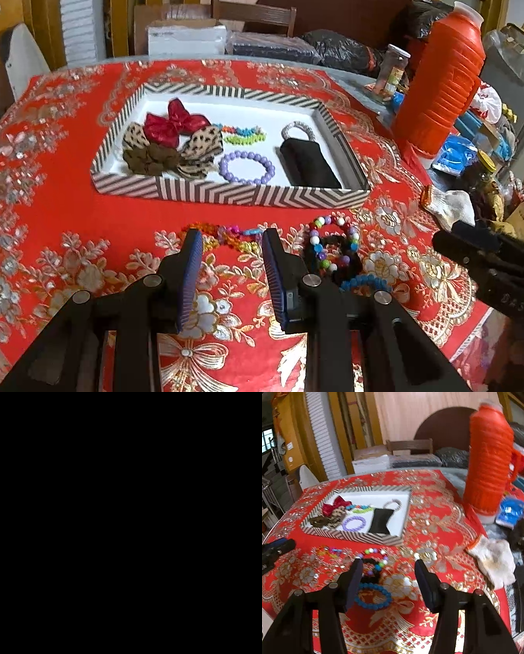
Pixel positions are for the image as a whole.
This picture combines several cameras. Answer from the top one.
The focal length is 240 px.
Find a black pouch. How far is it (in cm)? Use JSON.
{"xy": [307, 164], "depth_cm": 28.6}
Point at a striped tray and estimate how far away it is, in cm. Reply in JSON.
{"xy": [225, 195], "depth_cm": 25.3}
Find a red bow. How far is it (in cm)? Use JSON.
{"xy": [175, 125], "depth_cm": 31.4}
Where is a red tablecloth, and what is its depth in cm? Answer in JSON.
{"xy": [78, 208], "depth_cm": 23.4}
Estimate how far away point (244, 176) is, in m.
0.299
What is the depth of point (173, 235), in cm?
23.1
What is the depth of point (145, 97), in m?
0.394
